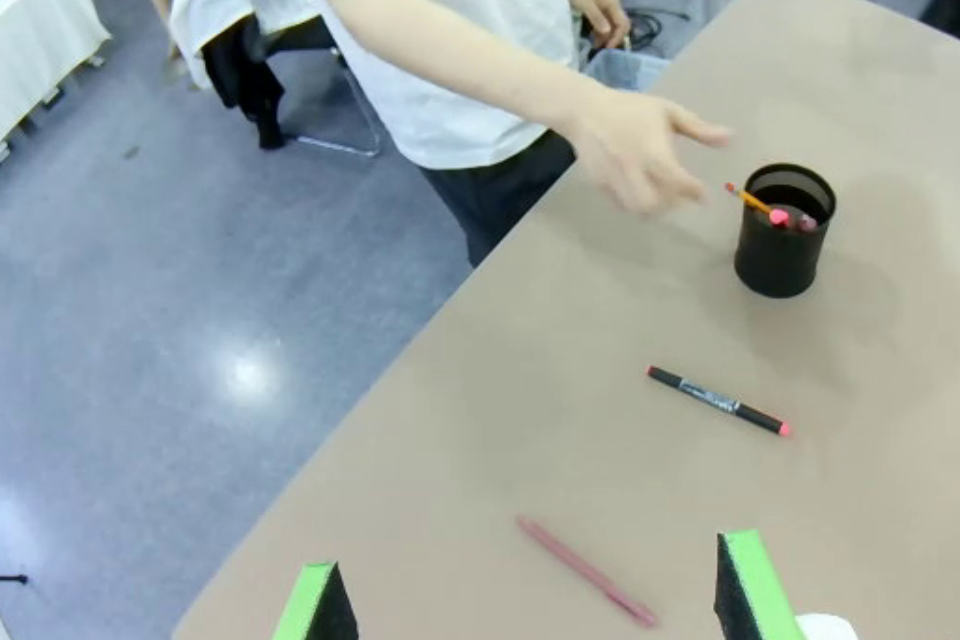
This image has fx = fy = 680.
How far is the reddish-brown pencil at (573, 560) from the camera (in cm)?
56.0
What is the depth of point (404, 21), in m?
0.559
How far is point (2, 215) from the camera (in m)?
2.600
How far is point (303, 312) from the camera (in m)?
1.906
